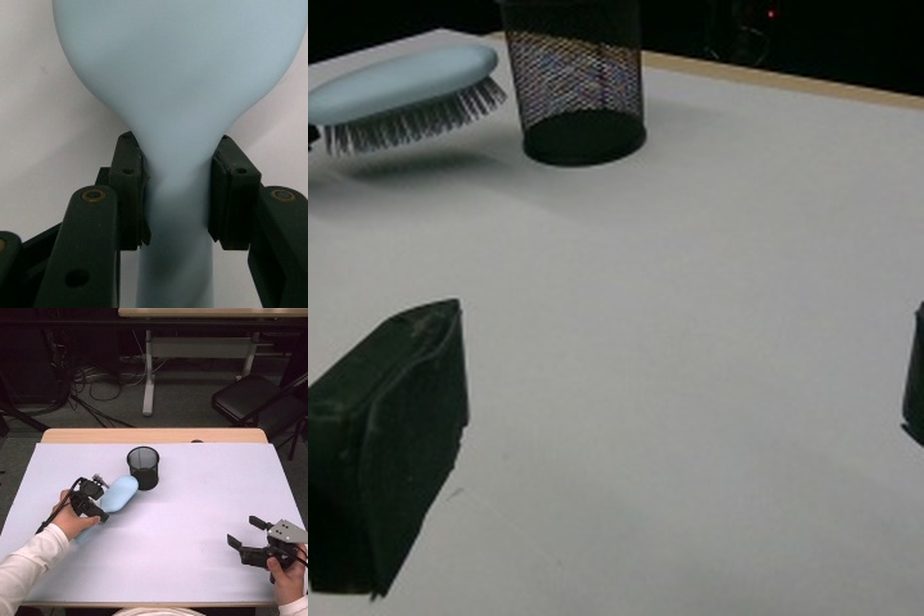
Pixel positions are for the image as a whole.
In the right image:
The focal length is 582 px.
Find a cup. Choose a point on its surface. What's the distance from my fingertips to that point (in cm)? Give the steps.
Where the fingertips would meet: at (680, 328), depth: about 11.2 cm
Cup: at (573, 68), depth: about 32.5 cm
Forward = object depth - fingertip depth = 32.5 - 11.2 = 21.3 cm
Right of the fingertips: about -4.3 cm
Down from the fingertips: about -13.4 cm
Distance = sqrt(forward^2 + right^2 + down^2) = sqrt(21.3^2 + (-4.3)^2 + (-13.4)^2) = 25.5 cm
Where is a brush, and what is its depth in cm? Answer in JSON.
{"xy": [392, 89], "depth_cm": 33.4}
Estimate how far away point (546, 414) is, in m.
0.21
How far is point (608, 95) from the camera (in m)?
0.34
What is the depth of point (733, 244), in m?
0.28
